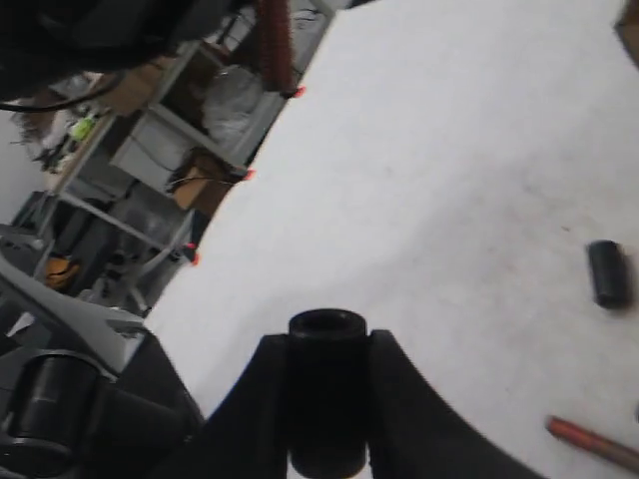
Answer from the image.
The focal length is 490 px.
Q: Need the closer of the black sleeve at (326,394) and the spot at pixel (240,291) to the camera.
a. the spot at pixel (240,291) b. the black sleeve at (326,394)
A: b
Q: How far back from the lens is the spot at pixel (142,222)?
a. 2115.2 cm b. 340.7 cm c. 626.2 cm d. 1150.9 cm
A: b
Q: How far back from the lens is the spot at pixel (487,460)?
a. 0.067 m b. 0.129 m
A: a
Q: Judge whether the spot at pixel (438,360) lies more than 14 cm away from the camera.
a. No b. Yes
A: b
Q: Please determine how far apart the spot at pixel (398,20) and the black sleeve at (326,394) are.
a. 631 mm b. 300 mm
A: a
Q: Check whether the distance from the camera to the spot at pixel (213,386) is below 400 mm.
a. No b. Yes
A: a
